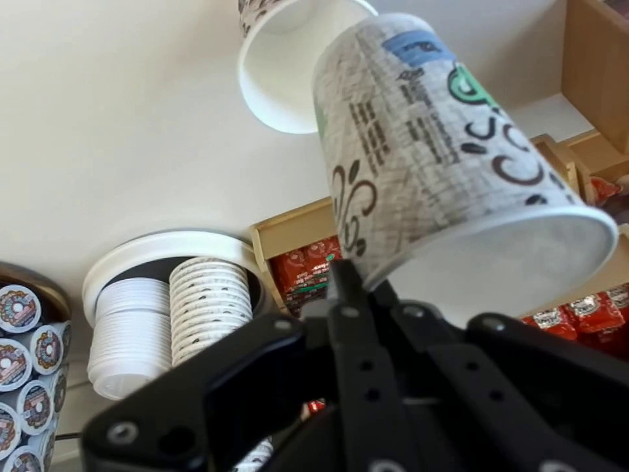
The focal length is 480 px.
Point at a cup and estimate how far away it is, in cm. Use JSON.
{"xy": [466, 225], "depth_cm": 12.8}
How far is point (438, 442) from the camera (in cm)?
8.5
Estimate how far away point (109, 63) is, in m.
0.37
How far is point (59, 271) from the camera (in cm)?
54.5
